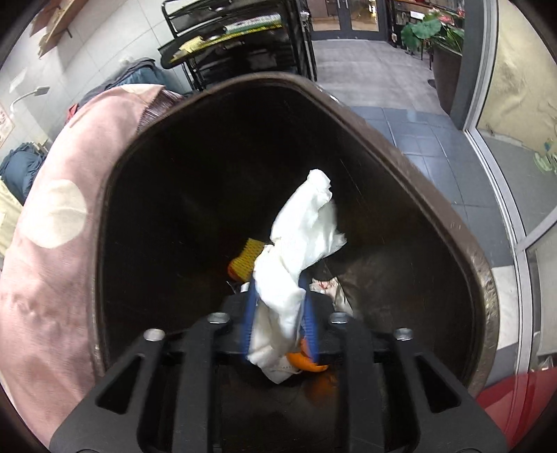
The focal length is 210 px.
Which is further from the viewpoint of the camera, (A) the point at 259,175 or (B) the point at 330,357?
(A) the point at 259,175

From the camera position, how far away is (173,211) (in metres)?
0.240

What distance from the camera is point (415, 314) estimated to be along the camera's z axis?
11.4 centimetres

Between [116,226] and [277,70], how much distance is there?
24.39 inches

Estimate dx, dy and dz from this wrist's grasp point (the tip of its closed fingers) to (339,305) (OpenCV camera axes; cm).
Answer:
(9.3, 8.8, 17.8)

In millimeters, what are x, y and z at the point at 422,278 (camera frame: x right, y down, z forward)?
(81, 30, 99)

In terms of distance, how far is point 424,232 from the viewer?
0.086 meters

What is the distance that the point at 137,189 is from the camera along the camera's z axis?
7.18 inches

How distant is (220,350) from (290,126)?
19.7 cm

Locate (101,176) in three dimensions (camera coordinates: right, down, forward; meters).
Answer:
(-0.175, -0.048, 0.152)

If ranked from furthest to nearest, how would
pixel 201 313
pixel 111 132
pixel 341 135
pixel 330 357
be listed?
pixel 201 313 > pixel 111 132 > pixel 341 135 > pixel 330 357

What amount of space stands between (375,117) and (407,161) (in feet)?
4.264

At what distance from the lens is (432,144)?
0.896m

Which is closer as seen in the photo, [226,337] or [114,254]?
[226,337]

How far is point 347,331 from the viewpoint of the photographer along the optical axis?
0.229 ft

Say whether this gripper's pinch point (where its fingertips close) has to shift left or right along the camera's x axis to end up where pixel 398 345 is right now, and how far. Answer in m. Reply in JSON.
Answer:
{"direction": "right", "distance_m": 0.041}

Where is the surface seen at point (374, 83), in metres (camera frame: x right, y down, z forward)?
(0.891, -1.326, 1.536)

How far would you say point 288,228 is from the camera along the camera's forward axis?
0.116 meters

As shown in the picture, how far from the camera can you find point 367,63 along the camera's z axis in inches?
72.62

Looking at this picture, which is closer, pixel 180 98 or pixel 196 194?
pixel 196 194

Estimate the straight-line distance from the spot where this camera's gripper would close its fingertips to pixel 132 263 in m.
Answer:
0.128

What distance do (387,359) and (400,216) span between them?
7.3 cm

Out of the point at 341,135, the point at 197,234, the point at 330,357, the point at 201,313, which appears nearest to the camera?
the point at 330,357

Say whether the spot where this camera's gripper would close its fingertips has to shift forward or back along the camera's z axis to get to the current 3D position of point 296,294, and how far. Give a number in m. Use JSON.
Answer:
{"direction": "back", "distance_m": 0.040}

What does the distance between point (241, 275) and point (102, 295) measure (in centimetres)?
23.9

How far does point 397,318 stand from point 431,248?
0.094m

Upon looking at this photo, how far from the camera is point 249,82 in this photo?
174 mm
